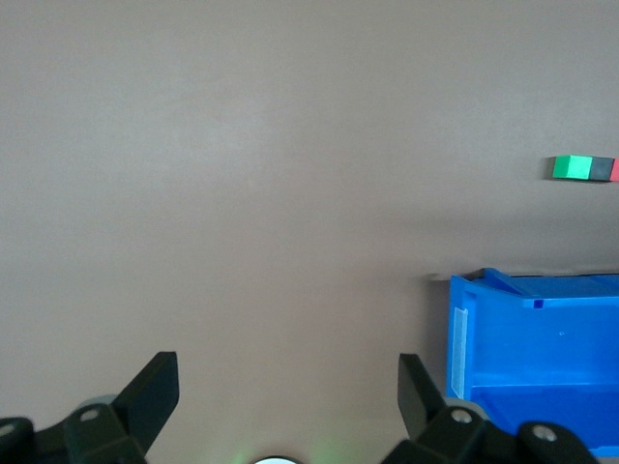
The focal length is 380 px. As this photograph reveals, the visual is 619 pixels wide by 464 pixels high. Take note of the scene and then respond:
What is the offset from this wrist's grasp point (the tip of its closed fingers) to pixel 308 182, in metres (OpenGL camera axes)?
(0.004, 0.152, -0.460)

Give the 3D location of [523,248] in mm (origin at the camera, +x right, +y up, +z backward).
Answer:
(360, -22, -634)

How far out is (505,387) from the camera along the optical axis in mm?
675

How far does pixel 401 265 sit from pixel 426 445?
0.567m

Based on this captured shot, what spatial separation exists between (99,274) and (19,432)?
2.092 feet

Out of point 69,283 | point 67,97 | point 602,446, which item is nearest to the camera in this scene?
point 602,446

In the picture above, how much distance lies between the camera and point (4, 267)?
2.174 feet

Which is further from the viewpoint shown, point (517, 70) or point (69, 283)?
point (69, 283)

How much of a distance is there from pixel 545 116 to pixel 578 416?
488 millimetres

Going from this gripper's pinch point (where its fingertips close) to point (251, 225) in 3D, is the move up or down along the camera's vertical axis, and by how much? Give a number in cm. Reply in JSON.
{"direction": "up", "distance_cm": 8.0}

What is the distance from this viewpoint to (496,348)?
2.174 feet

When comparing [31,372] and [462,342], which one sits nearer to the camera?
[462,342]

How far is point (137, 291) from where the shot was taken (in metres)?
0.664

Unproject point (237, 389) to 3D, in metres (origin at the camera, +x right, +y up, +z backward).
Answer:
(-0.138, -0.284, -0.692)

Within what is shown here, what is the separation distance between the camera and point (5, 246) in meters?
0.656

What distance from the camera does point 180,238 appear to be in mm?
646

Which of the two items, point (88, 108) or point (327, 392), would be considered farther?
point (327, 392)

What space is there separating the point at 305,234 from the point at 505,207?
33.8 cm

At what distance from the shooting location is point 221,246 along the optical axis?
646 mm

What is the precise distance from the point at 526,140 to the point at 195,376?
0.705 m

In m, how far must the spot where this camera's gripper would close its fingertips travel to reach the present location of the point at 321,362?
0.542

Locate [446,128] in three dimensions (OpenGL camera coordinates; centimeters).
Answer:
(21.7, 17.5, -60.4)

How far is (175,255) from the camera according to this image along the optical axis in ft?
2.136

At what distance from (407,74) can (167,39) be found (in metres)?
0.384

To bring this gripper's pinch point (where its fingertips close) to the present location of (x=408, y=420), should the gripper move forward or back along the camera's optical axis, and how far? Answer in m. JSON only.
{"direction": "back", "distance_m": 0.033}

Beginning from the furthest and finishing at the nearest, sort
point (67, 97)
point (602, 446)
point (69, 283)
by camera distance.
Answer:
point (69, 283) → point (67, 97) → point (602, 446)

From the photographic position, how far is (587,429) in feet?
1.886
